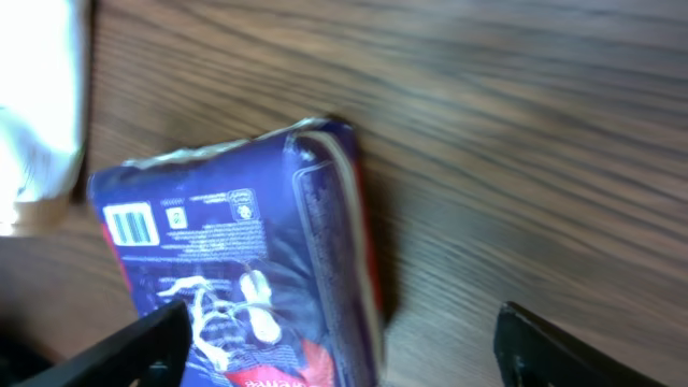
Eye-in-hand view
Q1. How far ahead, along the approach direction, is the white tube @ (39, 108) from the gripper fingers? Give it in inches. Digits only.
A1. 5.0

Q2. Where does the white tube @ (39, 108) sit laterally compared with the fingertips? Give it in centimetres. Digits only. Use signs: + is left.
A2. 17.3

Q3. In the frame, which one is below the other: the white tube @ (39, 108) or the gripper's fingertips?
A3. the gripper's fingertips

